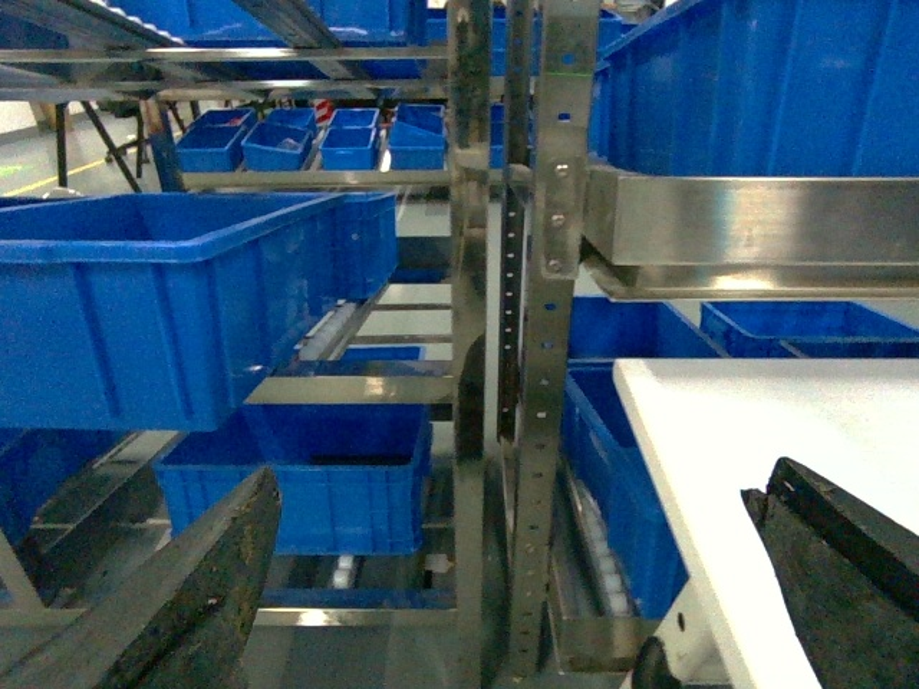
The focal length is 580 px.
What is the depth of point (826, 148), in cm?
46.1
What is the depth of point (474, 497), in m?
0.764
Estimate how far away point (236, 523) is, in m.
0.082
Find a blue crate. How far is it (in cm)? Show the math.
Position in the image: (362, 513)
Edge pixels: (158, 480), (422, 480)
Apparent size = 422 - 158 = 264 px
Physical size ≈ 41.6 cm
Depth = focal length × physical size / apparent size = 580 × 41.6 / 264 = 91.4 cm
